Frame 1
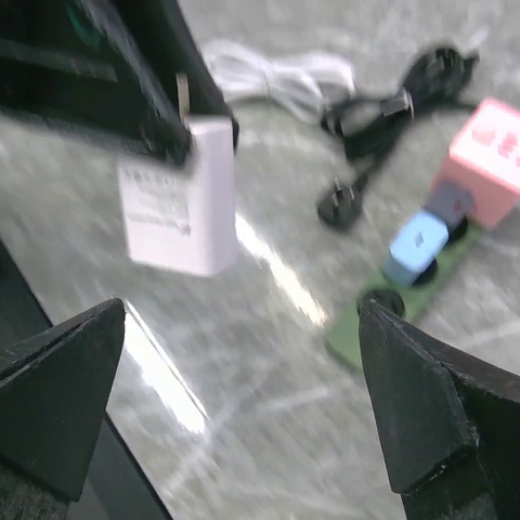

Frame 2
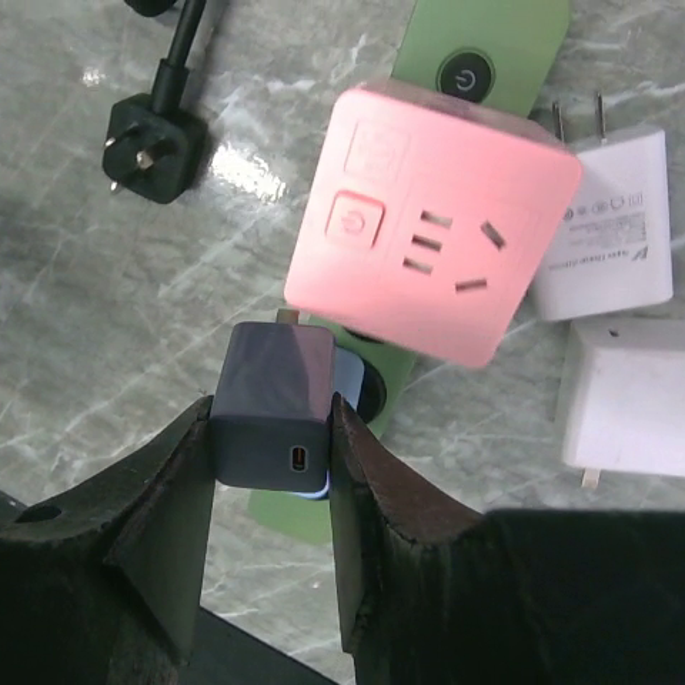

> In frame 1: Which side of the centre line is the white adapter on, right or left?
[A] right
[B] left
B
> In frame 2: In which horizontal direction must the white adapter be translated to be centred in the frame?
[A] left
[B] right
A
